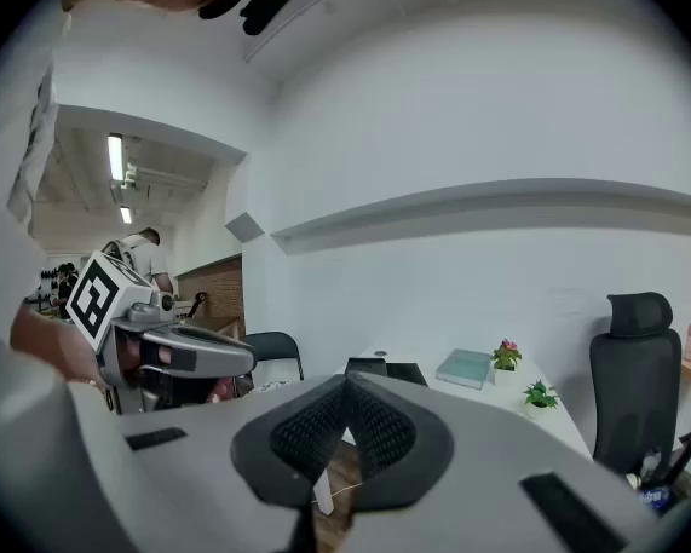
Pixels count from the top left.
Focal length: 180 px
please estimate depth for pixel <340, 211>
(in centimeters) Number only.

92.2

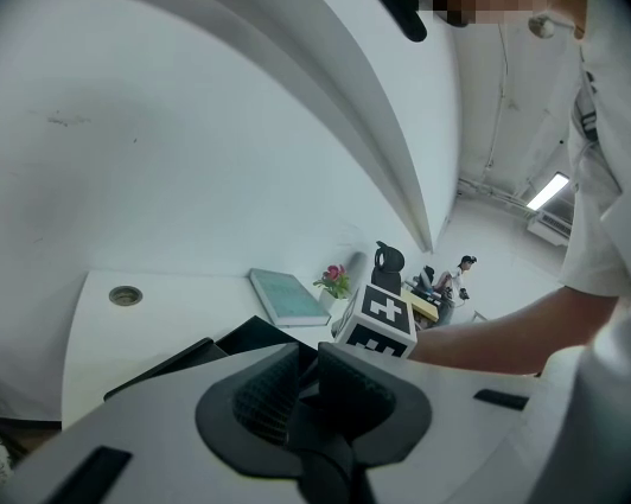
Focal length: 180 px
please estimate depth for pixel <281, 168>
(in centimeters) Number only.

50.3

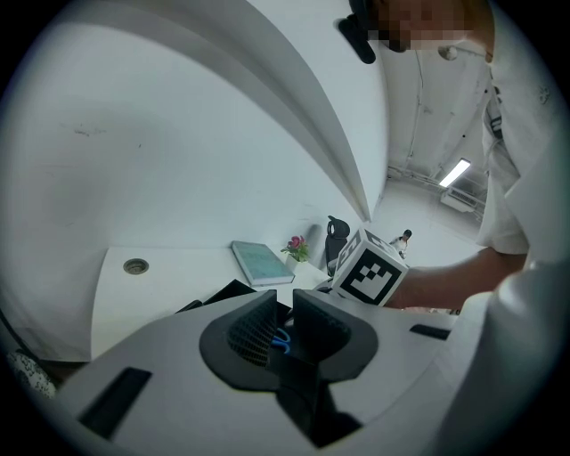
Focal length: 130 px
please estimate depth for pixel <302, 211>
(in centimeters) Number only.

87.6

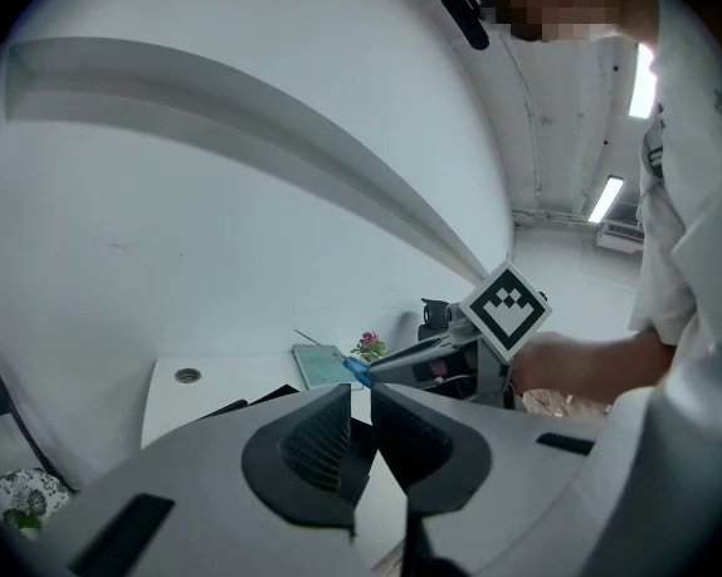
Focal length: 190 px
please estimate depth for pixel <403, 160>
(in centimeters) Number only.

63.8

